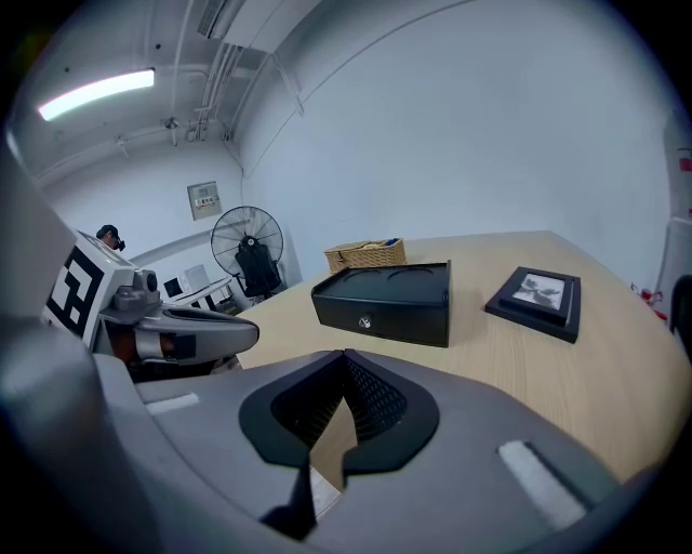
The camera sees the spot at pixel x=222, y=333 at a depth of 4 inches.
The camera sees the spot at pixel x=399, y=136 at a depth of 29 inches.
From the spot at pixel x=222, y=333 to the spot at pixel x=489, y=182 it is 40 inches.
